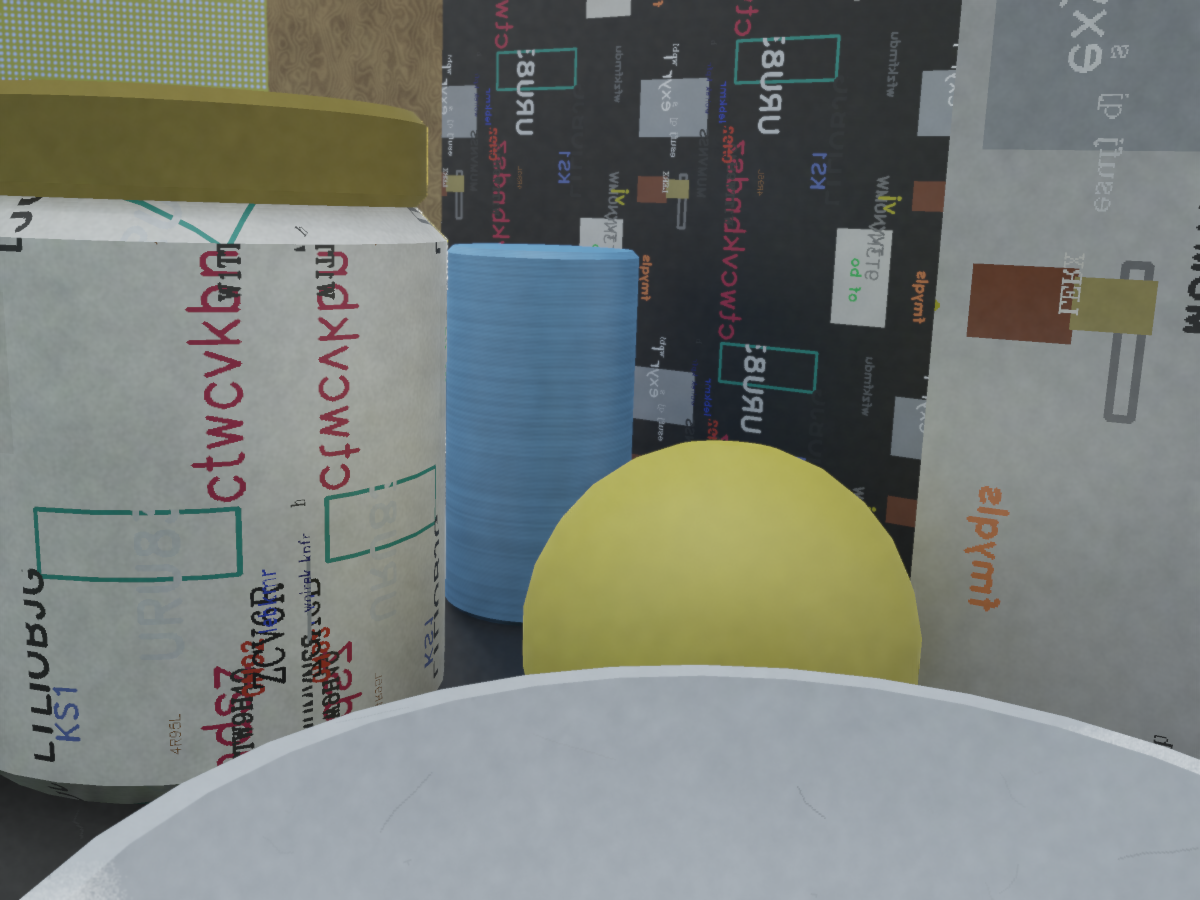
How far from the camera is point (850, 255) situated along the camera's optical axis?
0.877 feet

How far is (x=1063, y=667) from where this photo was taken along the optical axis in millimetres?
166

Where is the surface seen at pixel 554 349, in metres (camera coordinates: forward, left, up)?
(0.240, 0.009, 0.020)

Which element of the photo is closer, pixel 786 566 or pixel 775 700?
pixel 775 700

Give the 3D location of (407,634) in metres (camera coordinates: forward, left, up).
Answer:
(0.189, 0.031, -0.029)

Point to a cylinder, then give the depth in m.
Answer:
(530,405), 0.242 m

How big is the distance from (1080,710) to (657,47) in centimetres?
18.7

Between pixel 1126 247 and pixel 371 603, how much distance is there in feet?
0.383

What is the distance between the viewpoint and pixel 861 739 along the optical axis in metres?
0.124

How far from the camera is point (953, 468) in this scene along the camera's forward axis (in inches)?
6.61

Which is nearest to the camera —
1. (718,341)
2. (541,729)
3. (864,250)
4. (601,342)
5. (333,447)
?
(541,729)

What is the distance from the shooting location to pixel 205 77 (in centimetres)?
255.3

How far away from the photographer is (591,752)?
4.85 inches

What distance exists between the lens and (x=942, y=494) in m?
0.169

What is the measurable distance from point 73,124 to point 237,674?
0.252 ft

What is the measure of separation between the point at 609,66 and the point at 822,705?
209mm

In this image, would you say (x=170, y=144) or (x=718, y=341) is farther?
(x=718, y=341)

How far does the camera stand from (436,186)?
739 mm
